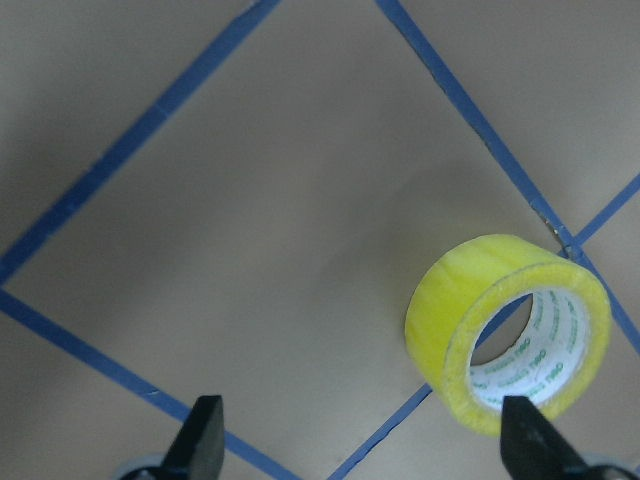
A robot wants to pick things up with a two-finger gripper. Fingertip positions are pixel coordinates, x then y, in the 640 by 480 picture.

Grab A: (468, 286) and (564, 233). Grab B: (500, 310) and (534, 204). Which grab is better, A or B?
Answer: B

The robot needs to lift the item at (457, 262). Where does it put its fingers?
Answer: [[380, 380], [484, 342]]

